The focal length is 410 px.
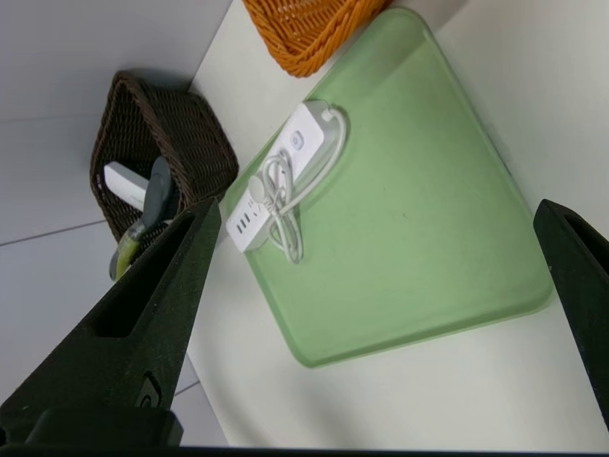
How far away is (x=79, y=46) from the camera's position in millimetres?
462

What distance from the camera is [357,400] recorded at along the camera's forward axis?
1.652 ft

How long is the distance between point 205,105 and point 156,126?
0.110 metres

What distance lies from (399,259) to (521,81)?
0.620ft

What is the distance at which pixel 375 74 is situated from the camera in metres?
0.359

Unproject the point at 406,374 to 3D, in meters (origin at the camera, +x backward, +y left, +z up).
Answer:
(-0.427, -0.109, -0.155)

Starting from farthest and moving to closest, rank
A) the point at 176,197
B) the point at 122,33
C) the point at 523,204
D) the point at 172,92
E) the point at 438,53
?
the point at 176,197 → the point at 172,92 → the point at 122,33 → the point at 438,53 → the point at 523,204

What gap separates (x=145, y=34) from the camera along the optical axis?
483 millimetres

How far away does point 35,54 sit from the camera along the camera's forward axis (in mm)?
450

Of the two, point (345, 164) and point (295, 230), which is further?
point (295, 230)

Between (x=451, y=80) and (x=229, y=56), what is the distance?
12.10 inches

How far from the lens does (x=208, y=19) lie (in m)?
0.499

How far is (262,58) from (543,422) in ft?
1.500

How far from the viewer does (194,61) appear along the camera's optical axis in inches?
22.06

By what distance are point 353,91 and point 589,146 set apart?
0.204m

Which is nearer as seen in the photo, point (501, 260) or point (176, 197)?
point (501, 260)

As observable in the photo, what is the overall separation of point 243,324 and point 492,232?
46.6 cm

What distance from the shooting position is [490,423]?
1.190 ft

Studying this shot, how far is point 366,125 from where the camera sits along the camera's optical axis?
38.2cm

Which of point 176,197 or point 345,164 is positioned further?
point 176,197

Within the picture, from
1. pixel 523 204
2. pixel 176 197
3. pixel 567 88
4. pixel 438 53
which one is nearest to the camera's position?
pixel 567 88

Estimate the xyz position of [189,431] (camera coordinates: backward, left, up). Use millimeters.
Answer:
(-847, 229, -410)

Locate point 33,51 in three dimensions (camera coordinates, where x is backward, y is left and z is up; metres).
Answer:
(-0.443, 0.275, 0.180)
